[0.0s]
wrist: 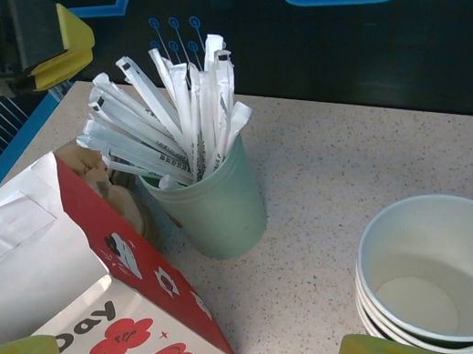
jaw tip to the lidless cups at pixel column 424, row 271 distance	26 cm
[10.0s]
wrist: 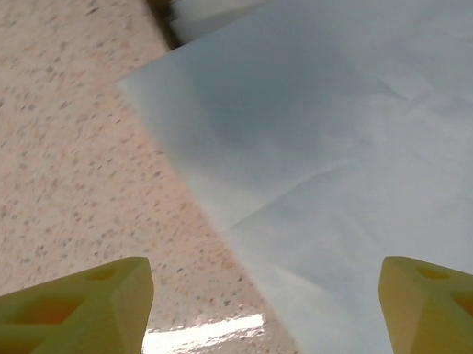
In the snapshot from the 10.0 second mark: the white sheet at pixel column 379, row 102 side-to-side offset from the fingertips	6 cm to the right
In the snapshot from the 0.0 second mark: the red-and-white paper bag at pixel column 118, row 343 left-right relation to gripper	left
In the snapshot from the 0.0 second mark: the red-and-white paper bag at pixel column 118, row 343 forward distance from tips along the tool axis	9 cm
